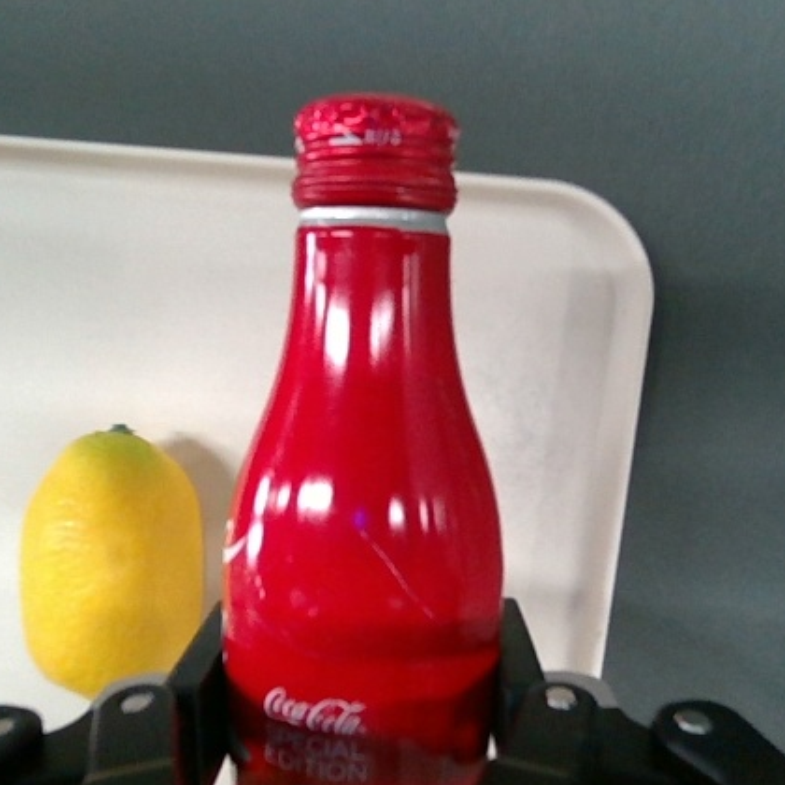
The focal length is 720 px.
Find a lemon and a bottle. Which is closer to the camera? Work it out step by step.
Lemon: pixel (114, 528), depth ≈ 19.4 cm
Bottle: pixel (363, 546), depth ≈ 10.0 cm
Depths: 10.0 < 19.4
Answer: bottle
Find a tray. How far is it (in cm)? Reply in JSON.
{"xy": [10, 298], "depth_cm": 24.7}
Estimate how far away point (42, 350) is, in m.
0.25
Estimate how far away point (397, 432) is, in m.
0.10
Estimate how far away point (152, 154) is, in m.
0.23
